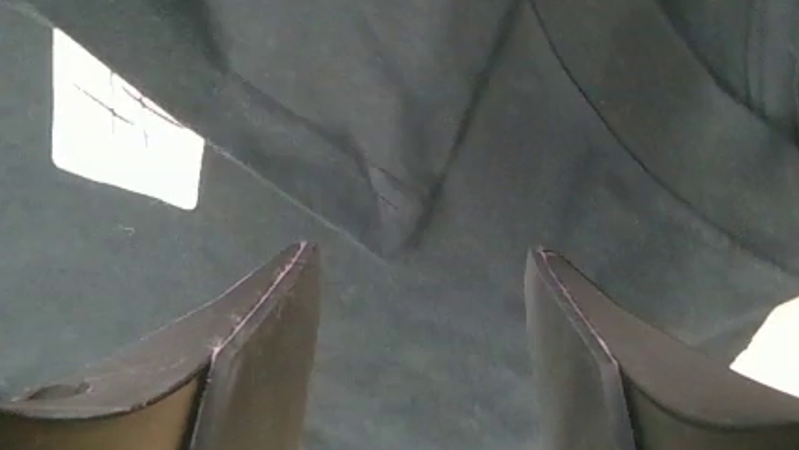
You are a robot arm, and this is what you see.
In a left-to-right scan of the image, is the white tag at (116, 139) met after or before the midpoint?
before
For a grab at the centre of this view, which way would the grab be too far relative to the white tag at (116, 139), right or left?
right
